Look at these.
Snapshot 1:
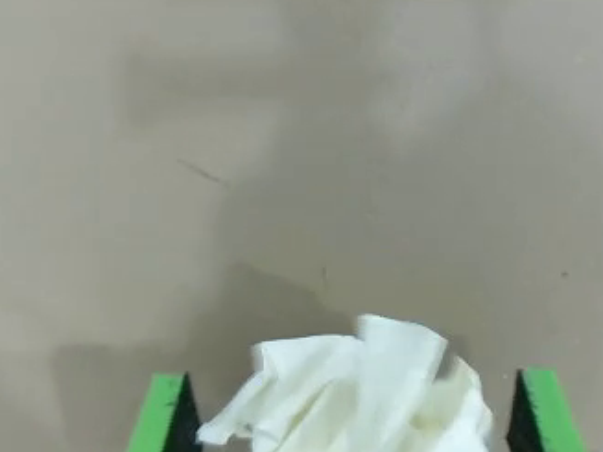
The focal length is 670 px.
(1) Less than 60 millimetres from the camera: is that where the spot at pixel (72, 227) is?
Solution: no
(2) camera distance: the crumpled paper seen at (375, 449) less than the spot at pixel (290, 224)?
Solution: yes
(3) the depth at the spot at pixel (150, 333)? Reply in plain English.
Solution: From where the picture was taken, the spot at pixel (150, 333) is about 156 millimetres away.
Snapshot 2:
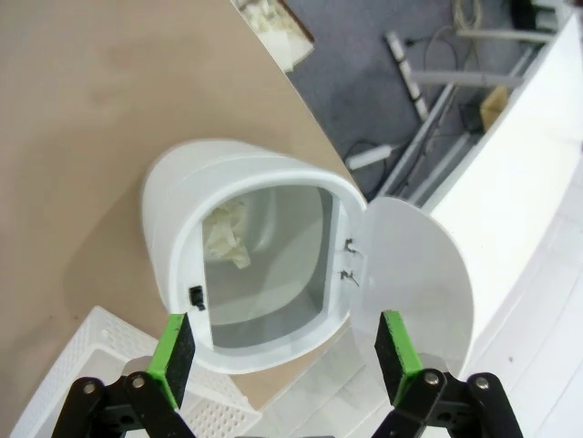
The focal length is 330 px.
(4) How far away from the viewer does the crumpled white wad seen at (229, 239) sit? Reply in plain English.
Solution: The camera is separated from the crumpled white wad seen at (229, 239) by 302 millimetres.
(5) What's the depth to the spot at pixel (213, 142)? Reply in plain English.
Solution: The estimated depth of the spot at pixel (213, 142) from the camera is 252 millimetres.
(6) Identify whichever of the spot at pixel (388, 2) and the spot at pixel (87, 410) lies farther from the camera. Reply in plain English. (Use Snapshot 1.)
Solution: Between the spot at pixel (388, 2) and the spot at pixel (87, 410), the one lying at greater depth is the spot at pixel (87, 410).
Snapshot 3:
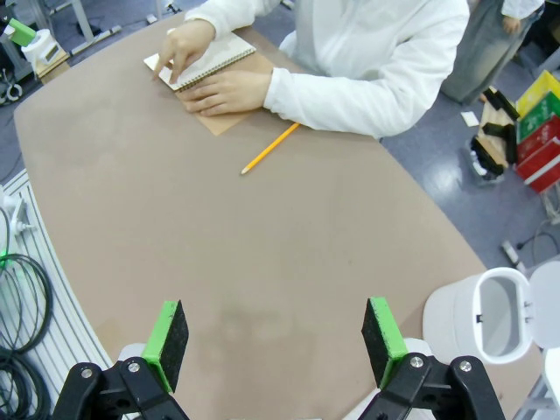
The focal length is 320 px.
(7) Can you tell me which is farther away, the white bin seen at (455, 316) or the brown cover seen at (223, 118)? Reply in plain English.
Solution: Measured from the camera, the farther of the white bin seen at (455, 316) and the brown cover seen at (223, 118) is the brown cover.
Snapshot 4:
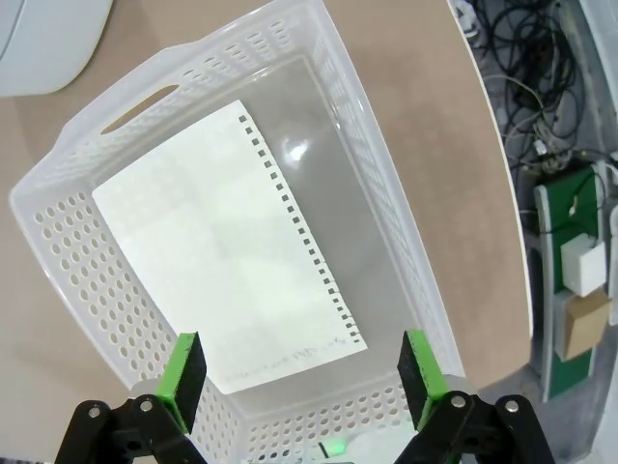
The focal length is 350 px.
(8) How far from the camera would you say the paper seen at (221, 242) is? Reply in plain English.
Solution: The distance between the lens and the paper seen at (221, 242) is 243 millimetres.
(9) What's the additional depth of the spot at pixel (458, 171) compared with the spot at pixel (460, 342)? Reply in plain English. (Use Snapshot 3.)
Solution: The depth gap between the spot at pixel (460, 342) and the farther spot at pixel (458, 171) is 1333 millimetres.
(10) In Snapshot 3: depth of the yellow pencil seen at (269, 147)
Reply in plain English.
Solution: The image puts the yellow pencil seen at (269, 147) at a depth of 541 millimetres.
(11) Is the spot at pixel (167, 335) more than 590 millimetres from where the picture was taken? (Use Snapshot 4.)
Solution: no
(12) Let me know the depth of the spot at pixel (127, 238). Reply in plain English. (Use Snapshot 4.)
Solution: The image puts the spot at pixel (127, 238) at a depth of 240 millimetres.
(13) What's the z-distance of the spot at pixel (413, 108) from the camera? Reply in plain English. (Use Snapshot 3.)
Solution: The distance between the lens and the spot at pixel (413, 108) is 525 millimetres.
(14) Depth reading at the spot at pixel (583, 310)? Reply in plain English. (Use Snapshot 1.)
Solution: The camera sees the spot at pixel (583, 310) at a depth of 151 millimetres.
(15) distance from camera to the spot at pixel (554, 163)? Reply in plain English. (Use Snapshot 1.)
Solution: The distance from the camera to the spot at pixel (554, 163) is 142 millimetres.
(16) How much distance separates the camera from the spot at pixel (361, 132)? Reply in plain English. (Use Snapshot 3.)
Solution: The depth at the spot at pixel (361, 132) is 564 millimetres.
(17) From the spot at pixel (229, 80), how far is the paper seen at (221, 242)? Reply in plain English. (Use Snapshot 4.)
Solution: Measured point to point, the spot at pixel (229, 80) and the paper seen at (221, 242) are 110 millimetres apart.
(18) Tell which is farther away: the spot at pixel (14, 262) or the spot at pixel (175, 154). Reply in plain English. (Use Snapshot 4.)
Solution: Given the spot at pixel (14, 262) and the spot at pixel (175, 154), the farther one from the lens is the spot at pixel (14, 262).
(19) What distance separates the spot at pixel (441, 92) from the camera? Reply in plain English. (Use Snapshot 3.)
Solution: The range from the camera to the spot at pixel (441, 92) is 1942 millimetres.
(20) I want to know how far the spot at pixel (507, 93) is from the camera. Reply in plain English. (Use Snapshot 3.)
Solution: The camera sees the spot at pixel (507, 93) at a depth of 2093 millimetres.
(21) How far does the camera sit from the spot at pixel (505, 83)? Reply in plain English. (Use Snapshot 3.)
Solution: The camera is separated from the spot at pixel (505, 83) by 2148 millimetres.
